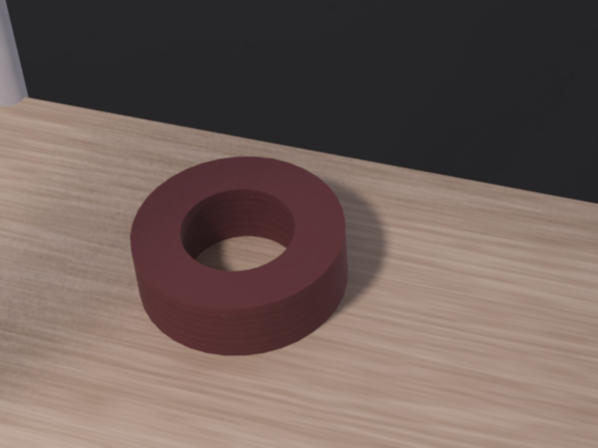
Q1. Work out how far the point at <199, 321> is from the camera's viewpoint.
(A) 8.9 inches
(B) 16.6 inches
A1. B

Q2. As seen in the photo, which lies farther from the camera: the point at <540, 187> or the point at <219, 408>?
(A) the point at <540, 187>
(B) the point at <219, 408>
A2. A

Q3. Could you figure out which of the point at <321, 149> and the point at <452, 306> is farther away?
(A) the point at <452, 306>
(B) the point at <321, 149>
A3. B

Q4. How much is the distance from the point at <452, 306> to the point at <365, 246>?
(A) 2.3 inches
(B) 1.3 inches
A4. B

Q5. I want to know how far the point at <22, 356> is from the camera.
(A) 4.8 inches
(B) 9.0 inches
(C) 17.1 inches
A5. C

Q6. Range to the point at <365, 246>?
(A) 18.0 inches
(B) 3.1 inches
(C) 5.6 inches
(D) 10.0 inches
A6. A

Q7. Could you tell me how far apart the point at <540, 187> and the point at <321, 149> really are?
(A) 3.5 inches
(B) 8.0 inches
(C) 2.3 inches
(D) 5.3 inches
A7. D

Q8. How far apart are the point at <22, 356> and the point at <219, 408> in real space, point to point?
(A) 1.6 inches
(B) 2.3 inches
A8. B

